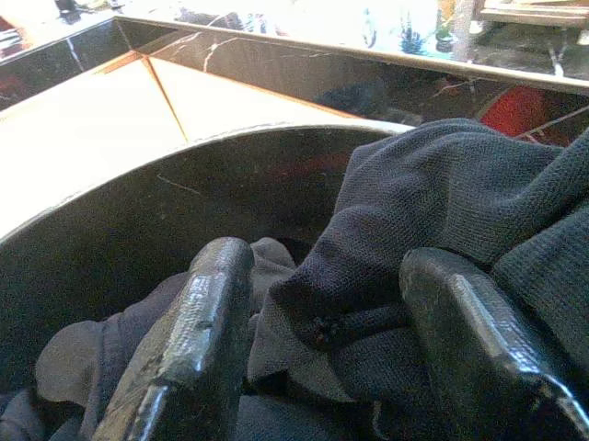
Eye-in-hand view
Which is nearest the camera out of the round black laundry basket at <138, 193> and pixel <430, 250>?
pixel <430, 250>
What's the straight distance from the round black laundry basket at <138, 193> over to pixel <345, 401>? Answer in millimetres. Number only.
166
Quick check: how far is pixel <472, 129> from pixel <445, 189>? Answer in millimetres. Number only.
27
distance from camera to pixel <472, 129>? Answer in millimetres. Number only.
113
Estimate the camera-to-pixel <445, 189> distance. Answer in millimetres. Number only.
100
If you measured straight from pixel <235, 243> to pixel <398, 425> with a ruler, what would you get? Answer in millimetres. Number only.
63
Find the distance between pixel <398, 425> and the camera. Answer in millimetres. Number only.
94
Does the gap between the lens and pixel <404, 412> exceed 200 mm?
no
